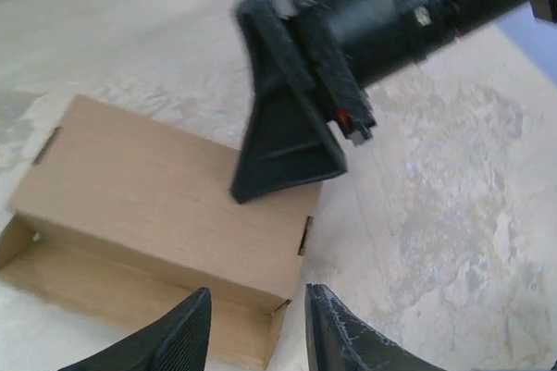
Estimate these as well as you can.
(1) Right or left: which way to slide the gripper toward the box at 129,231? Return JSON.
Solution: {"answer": "left"}
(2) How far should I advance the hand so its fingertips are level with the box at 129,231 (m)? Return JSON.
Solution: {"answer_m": 0.078}
